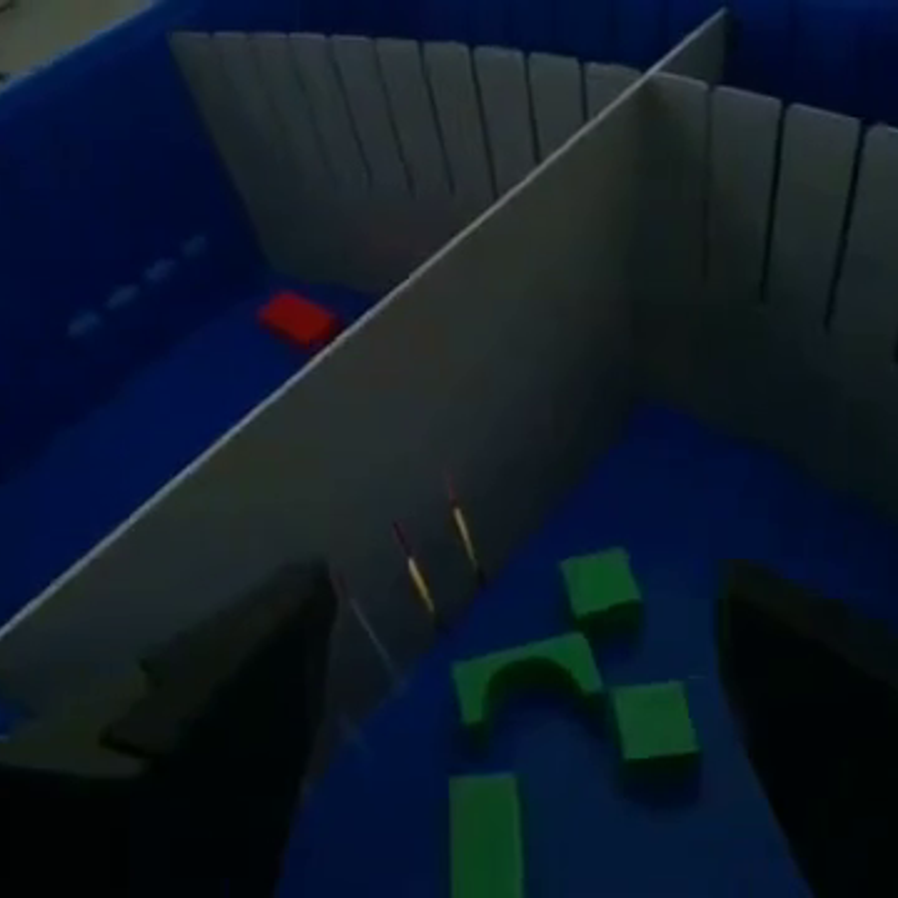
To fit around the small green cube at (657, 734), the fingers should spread 3.0 cm.
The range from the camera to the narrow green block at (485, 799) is 32.5 cm.
